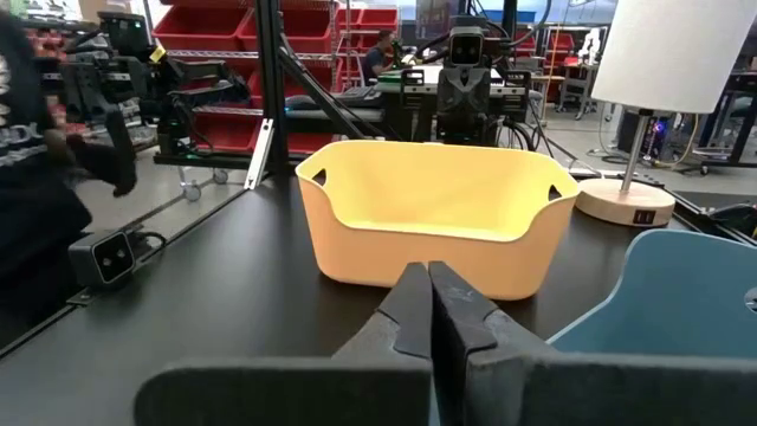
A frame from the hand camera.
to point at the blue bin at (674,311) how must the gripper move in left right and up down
201 mm right, 106 mm down
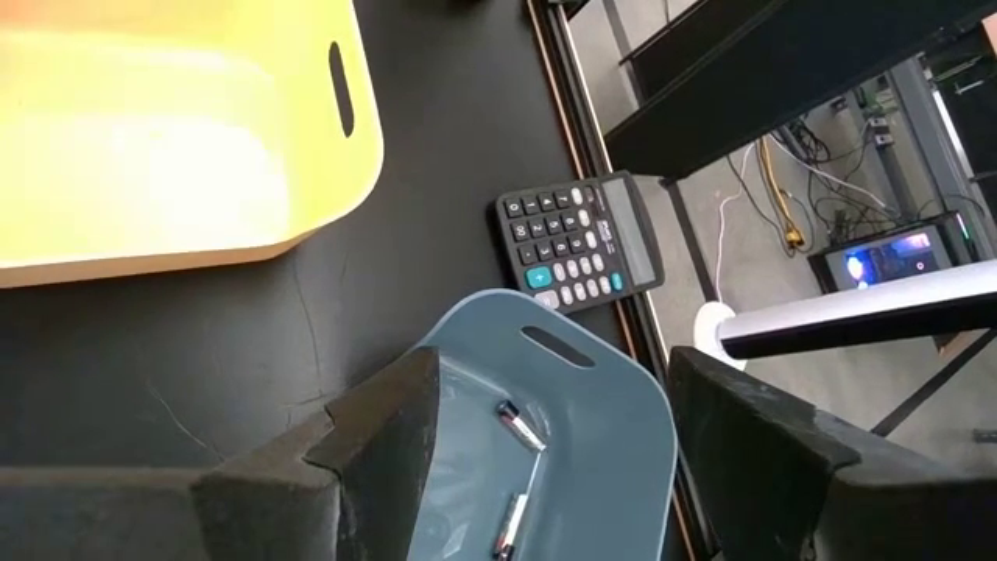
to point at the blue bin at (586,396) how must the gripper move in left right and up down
53 mm right, 160 mm down
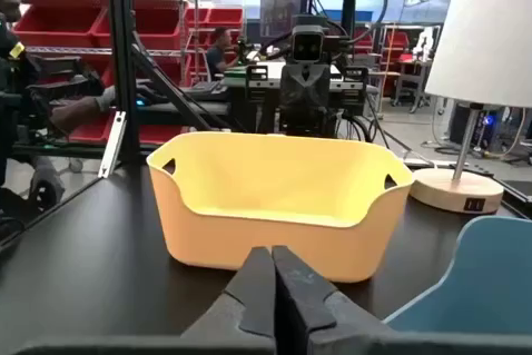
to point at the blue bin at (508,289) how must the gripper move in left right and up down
204 mm right, 104 mm down
